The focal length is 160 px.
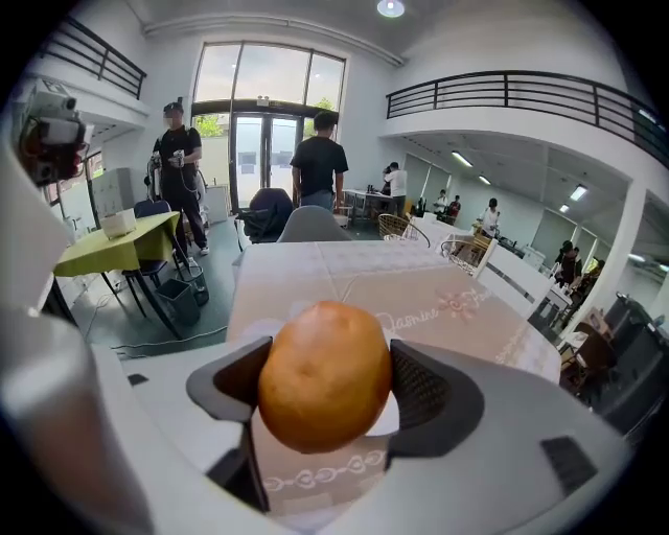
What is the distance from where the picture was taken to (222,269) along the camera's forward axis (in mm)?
1649

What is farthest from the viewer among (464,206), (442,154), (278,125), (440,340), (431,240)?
(464,206)

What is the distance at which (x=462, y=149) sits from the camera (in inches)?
110.99

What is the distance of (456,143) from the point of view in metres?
2.655

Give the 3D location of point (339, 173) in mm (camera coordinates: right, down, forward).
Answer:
(42, -853, 1360)

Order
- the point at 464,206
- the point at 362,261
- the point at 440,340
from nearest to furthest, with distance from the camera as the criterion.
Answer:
the point at 440,340
the point at 362,261
the point at 464,206

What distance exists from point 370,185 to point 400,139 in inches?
92.09

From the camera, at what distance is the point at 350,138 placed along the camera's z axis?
11.018 feet

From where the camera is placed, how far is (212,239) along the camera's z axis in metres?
2.246

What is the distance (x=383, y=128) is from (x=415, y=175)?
6.568ft

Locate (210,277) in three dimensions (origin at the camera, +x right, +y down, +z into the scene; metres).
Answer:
(-1.368, 0.140, 1.473)

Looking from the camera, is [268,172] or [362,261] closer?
[362,261]

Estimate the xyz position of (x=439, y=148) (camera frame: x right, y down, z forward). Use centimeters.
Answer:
(308.2, -341.3, 349.8)

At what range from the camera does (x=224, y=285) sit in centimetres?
141.4

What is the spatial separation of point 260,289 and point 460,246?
213.5 cm

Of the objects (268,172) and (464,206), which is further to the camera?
(464,206)

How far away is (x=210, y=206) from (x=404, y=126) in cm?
471.6

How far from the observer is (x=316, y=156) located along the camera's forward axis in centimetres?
120.0

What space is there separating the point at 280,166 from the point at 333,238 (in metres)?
3.521

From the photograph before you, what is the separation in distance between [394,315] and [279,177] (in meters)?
4.173

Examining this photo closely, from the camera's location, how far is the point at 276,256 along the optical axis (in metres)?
0.409

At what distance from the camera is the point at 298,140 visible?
3.153 metres
